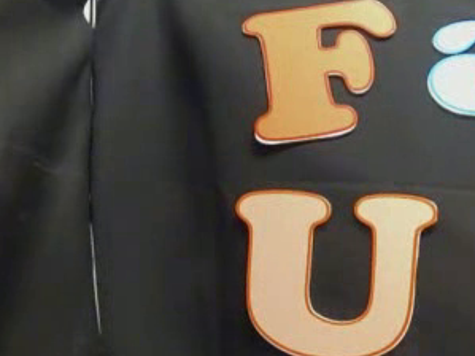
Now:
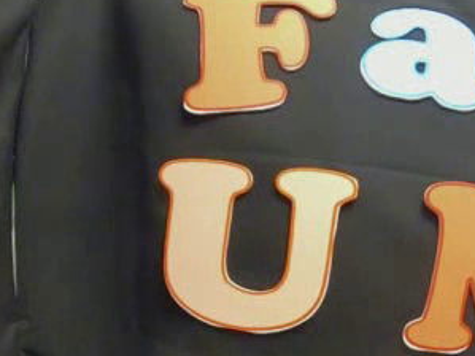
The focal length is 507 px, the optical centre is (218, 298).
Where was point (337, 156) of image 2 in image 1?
[414, 179]
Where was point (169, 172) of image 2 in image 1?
[245, 205]
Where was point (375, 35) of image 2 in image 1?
[439, 51]
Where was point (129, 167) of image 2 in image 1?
[205, 202]
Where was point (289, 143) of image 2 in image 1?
[365, 169]
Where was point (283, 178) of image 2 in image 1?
[361, 206]
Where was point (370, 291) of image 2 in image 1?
[456, 315]
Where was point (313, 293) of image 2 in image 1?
[399, 320]
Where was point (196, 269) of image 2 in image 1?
[279, 302]
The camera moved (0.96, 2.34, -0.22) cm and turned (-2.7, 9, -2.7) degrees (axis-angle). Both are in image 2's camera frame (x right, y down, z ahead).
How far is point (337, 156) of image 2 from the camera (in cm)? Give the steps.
Match in image 1: (414, 179)
Lens distortion: too large to triangulate
Depth ~ 79.7 cm
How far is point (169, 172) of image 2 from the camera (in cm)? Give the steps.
Match in image 1: (245, 205)
Lens distortion: too large to triangulate
Depth ~ 85.2 cm
